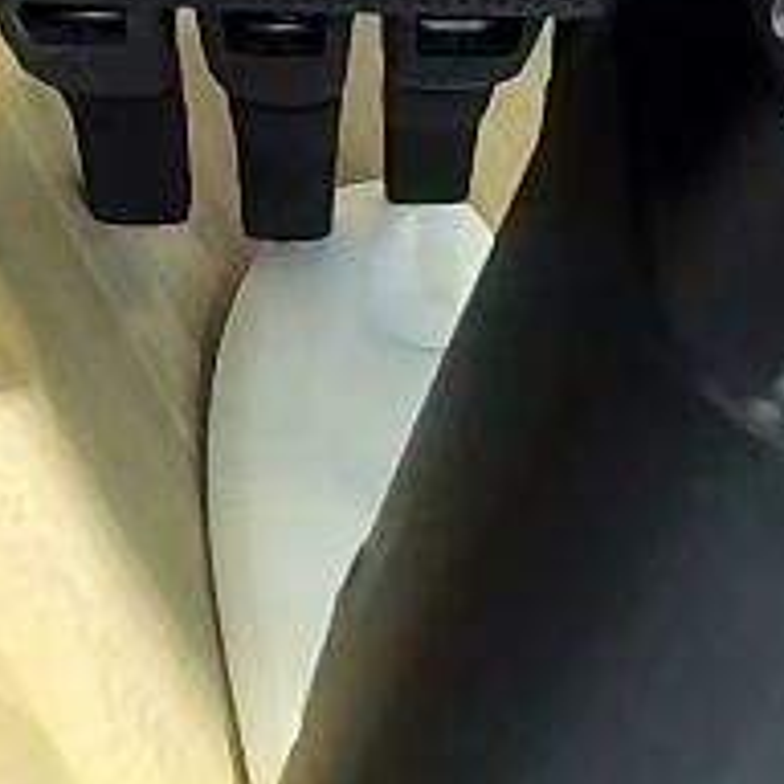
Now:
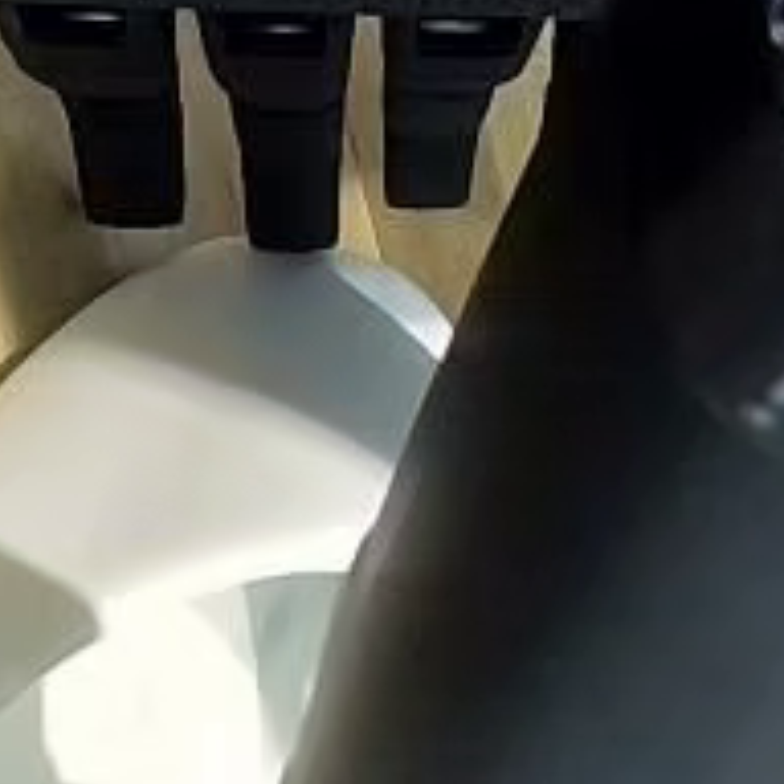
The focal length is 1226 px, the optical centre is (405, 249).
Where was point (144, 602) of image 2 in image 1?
out of view
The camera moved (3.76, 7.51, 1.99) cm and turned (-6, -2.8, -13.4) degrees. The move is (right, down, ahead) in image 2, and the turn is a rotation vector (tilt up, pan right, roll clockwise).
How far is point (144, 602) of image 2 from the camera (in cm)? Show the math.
Match in image 1: out of view, so can't triangulate
Depth by eye ≈ 13.0 cm
